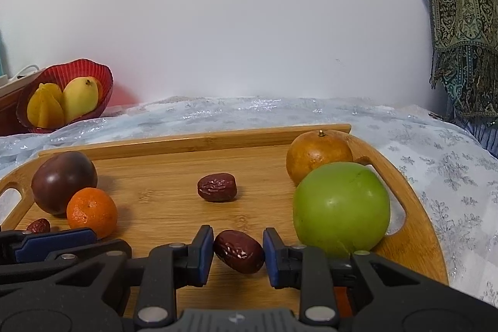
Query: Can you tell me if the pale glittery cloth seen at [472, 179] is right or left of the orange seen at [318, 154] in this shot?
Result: right
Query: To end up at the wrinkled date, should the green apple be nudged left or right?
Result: left
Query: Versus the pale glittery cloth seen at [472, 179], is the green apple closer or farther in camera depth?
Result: closer
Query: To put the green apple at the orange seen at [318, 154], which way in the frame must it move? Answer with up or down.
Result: up
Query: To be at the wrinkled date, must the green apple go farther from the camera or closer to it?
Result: farther
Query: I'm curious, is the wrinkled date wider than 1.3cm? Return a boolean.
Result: true
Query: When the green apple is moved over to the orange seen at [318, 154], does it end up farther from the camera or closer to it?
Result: farther
